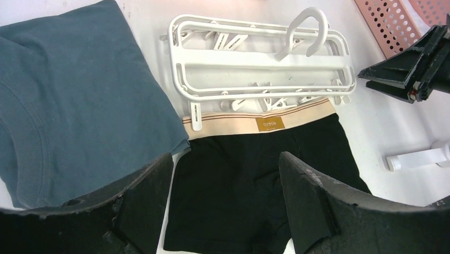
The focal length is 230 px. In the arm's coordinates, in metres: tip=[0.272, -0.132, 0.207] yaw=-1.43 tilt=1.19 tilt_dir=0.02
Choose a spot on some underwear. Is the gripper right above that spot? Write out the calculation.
Underwear: pixel (228, 216)
Going straight down, the gripper lands at: (188, 177)
Offset right in the image ≈ 0.062 m
Offset up in the image ≈ -0.054 m
Image right, in the arm's axes = (cos(yaw), sin(yaw)) = (cos(-1.43), sin(-1.43)) = (0.140, -0.990)
Image up, in the arm's axes = (-sin(yaw), cos(yaw)) = (0.990, 0.140)
Move = offset right · image right + offset up · image up = 0.062 · (0.140, -0.990) + (-0.054) · (0.990, 0.140) = (-0.045, -0.069) m
New position = tip + move = (0.272, -0.132) + (-0.045, -0.069) = (0.227, -0.201) m
Length of the move = √((-0.045)² + (-0.069)²) = 0.082 m
Lined up (within 0.02 m)? 0.082 ≥ 0.02, so no
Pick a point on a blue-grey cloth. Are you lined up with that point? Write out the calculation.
Blue-grey cloth: pixel (91, 121)
Going straight down, the gripper lands at: (188, 177)
Offset right in the image ≈ -0.124 m
Offset up in the image ≈ 0.063 m
Image right, in the arm's axes = (cos(yaw), sin(yaw)) = (cos(-1.43), sin(-1.43)) = (0.140, -0.990)
Image up, in the arm's axes = (-sin(yaw), cos(yaw)) = (0.990, 0.140)
Move = offset right · image right + offset up · image up = -0.124 · (0.140, -0.990) + 0.063 · (0.990, 0.140) = (0.045, 0.132) m
New position = tip + move = (0.272, -0.132) + (0.045, 0.132) = (0.317, 0.000) m
Length of the move = √(0.045² + 0.132²) = 0.139 m
Lined up (within 0.02 m)? 0.139 ≥ 0.02, so no
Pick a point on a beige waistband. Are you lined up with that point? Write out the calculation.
Beige waistband: pixel (222, 124)
Going straight down, the gripper lands at: (188, 177)
Offset right in the image ≈ 0.048 m
Offset up in the image ≈ 0.080 m
Image right, in the arm's axes = (cos(yaw), sin(yaw)) = (cos(-1.43), sin(-1.43)) = (0.140, -0.990)
Image up, in the arm's axes = (-sin(yaw), cos(yaw)) = (0.990, 0.140)
Move = offset right · image right + offset up · image up = 0.048 · (0.140, -0.990) + 0.080 · (0.990, 0.140) = (0.086, -0.036) m
New position = tip + move = (0.272, -0.132) + (0.086, -0.036) = (0.358, -0.168) m
Length of the move = √(0.086² + (-0.036)²) = 0.093 m
Lined up (within 0.02 m)? 0.093 ≥ 0.02, so no
